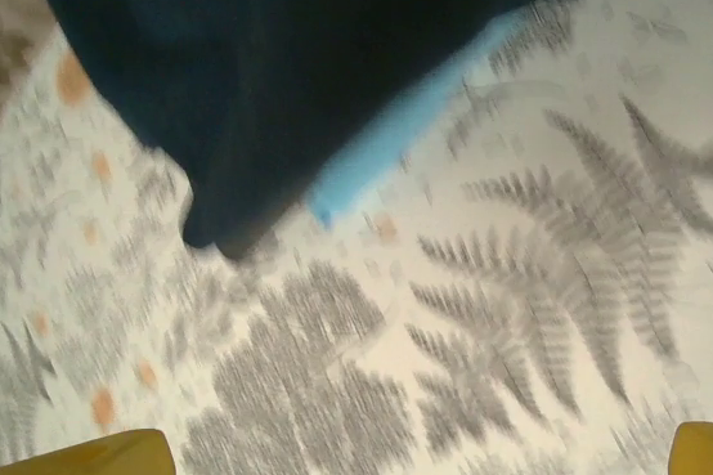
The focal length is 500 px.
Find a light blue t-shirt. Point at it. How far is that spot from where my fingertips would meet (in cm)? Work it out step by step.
Where the fingertips would meet: at (422, 449), depth ≈ 9.3 cm
Light blue t-shirt: at (400, 130), depth ≈ 20.3 cm
Ahead = object depth - fingertip depth = 20.3 - 9.3 = 11.0 cm
Right of the fingertips ≈ -0.7 cm
Down from the fingertips ≈ -8.7 cm
Straight-line distance = sqrt(ahead^2 + right^2 + down^2) = sqrt(11.0^2 + (-0.7)^2 + (-8.7)^2) = 14.0 cm
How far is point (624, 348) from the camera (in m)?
0.182
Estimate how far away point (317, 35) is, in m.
0.173
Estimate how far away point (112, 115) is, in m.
0.305
